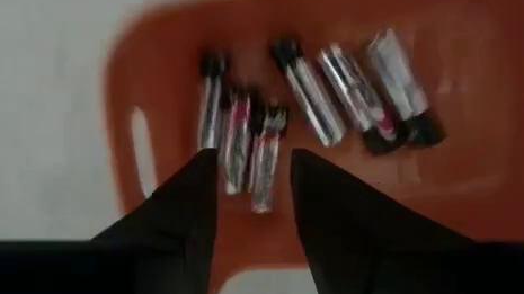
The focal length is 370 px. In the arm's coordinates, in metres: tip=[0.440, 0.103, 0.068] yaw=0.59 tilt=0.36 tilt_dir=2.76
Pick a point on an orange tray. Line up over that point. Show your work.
Orange tray: pixel (497, 20)
Spot straight below the gripper: (263, 142)
Gap right in the picture ≈ 0.087 m
Gap up in the picture ≈ 0.048 m
Picture right, in the arm's axes = (cos(yaw), sin(yaw)) = (cos(0.59), sin(0.59)) = (0.831, 0.556)
Picture up, in the arm's axes = (-sin(yaw), cos(yaw)) = (-0.556, 0.831)
Move = gap right * picture right + gap up * picture up = 0.087 * (0.831, 0.556) + 0.048 * (-0.556, 0.831) = (0.046, 0.088) m
Target = tip + move = (0.440, 0.103) + (0.046, 0.088) = (0.486, 0.191) m
Length of the move = sqrt(0.046^2 + 0.088^2) = 0.099 m
Lined up before the move (within 0.02 m)? 0.099 >= 0.02, so no
